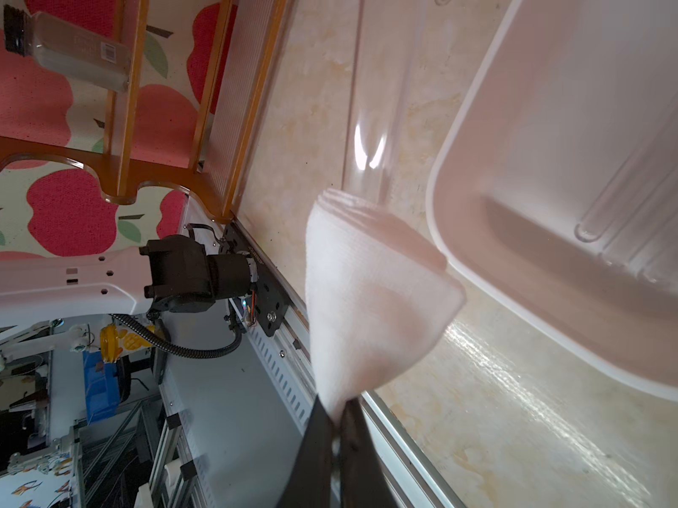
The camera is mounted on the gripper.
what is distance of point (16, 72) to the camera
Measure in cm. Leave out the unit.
38.6

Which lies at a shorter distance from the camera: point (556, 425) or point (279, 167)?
point (556, 425)

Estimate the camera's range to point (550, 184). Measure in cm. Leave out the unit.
19.2

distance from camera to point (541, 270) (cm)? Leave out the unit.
19.5

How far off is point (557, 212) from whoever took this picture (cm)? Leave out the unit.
19.0

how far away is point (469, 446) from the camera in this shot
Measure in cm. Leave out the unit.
23.6

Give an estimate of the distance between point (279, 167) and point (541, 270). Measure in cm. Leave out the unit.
32.3

